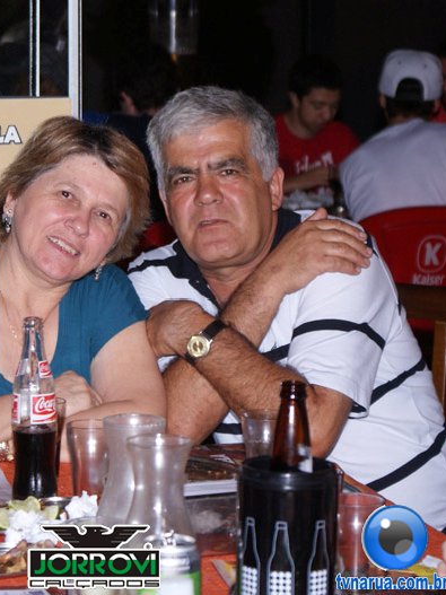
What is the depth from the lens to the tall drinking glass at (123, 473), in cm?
334.1
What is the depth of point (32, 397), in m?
3.401
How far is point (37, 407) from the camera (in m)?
3.401
